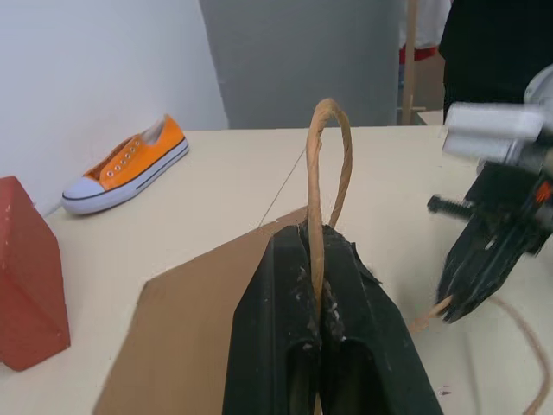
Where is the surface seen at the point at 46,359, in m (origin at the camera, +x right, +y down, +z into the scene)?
(-0.228, 0.149, 0.336)

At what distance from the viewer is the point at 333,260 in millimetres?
70

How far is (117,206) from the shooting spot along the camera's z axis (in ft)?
1.825

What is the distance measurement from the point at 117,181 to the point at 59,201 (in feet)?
0.418

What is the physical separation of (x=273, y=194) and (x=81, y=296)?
276mm

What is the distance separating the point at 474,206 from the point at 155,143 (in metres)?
0.553

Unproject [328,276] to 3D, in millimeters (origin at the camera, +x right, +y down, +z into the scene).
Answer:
(10, 13, 67)

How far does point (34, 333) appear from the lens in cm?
31.8

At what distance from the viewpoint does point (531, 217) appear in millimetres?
183

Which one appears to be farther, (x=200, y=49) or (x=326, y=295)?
(x=200, y=49)

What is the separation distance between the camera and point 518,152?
16.6cm

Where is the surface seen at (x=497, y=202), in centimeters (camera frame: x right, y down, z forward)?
(12.6, -0.4, 19.3)

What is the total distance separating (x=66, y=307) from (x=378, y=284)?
422 mm

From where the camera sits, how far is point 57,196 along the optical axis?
0.582m

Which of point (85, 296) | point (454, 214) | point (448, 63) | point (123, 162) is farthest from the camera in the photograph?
point (448, 63)

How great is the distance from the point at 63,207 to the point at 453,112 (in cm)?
61.6

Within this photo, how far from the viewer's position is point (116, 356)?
12.85 inches

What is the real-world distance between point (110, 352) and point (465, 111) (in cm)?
35.7

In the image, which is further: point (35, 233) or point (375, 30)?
point (375, 30)

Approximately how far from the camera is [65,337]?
338 millimetres

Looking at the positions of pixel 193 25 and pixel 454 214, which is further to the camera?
pixel 193 25

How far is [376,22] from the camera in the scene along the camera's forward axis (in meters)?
0.923

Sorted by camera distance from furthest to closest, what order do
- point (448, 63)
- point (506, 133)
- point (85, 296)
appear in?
point (448, 63)
point (85, 296)
point (506, 133)
